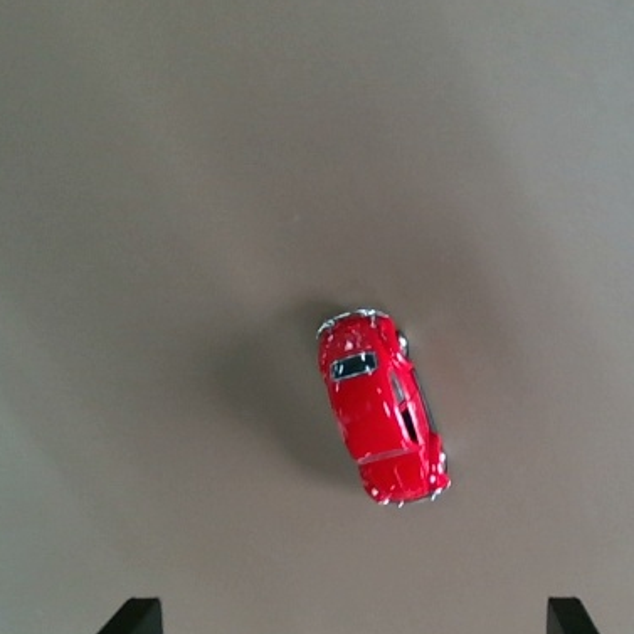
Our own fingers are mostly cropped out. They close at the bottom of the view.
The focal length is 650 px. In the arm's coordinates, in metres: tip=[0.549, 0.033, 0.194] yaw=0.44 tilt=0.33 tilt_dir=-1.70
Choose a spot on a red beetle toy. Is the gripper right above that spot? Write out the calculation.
Red beetle toy: at (384, 407)
Spot straight below the gripper: (445, 346)
Error right in the picture: about -0.024 m
Error up in the picture: about -0.016 m
Picture right, in the arm's axes = (cos(yaw), sin(yaw)) = (cos(0.44), sin(0.44)) = (0.905, 0.426)
Picture up, in the arm's axes = (-sin(yaw), cos(yaw)) = (-0.426, 0.905)
Move = error right * picture right + error up * picture up = -0.024 * (0.905, 0.426) + (-0.016) * (-0.426, 0.905) = (-0.015, -0.025) m
Target = tip + move = (0.549, 0.033) + (-0.015, -0.025) = (0.534, 0.008) m
Length of the move = sqrt((-0.015)^2 + (-0.025)^2) = 0.029 m
Lined up (within 0.02 m)? 0.029 >= 0.02, so no
